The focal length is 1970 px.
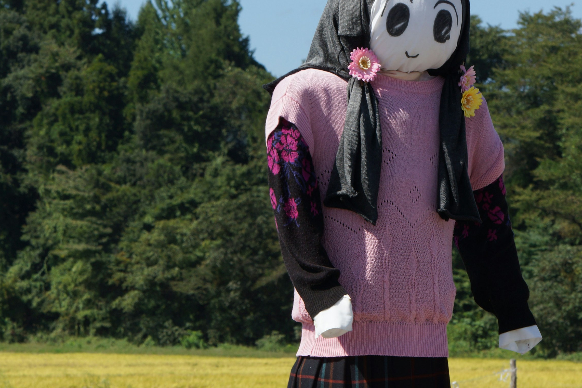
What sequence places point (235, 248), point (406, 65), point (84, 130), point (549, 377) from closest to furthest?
point (406, 65) → point (549, 377) → point (235, 248) → point (84, 130)

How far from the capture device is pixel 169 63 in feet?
259

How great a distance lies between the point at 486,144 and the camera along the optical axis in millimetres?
5854

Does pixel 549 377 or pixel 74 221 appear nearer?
pixel 549 377

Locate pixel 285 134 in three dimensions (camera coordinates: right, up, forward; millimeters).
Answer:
(-14, 157, 5210)

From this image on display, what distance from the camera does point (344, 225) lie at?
5334 mm

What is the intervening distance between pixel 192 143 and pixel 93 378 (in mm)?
32205

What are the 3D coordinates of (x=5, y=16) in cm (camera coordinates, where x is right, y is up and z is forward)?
(-1099, 684, 7579)

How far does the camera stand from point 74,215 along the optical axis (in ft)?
209

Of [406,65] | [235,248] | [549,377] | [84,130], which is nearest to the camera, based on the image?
[406,65]

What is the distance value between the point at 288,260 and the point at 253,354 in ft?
159

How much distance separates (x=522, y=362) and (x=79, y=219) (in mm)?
20633

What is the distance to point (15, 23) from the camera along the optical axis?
252 ft

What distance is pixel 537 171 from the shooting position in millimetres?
57084

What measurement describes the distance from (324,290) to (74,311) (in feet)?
189

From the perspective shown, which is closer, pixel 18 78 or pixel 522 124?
pixel 522 124

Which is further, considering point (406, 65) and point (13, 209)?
point (13, 209)

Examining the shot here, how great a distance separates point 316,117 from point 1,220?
6470 centimetres

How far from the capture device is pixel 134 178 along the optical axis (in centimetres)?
6719

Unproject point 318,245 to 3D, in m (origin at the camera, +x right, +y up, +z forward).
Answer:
(0.07, -0.13, 5.16)

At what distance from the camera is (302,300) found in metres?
5.26

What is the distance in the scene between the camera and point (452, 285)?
5.45 metres

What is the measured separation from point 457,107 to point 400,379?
2.71 feet
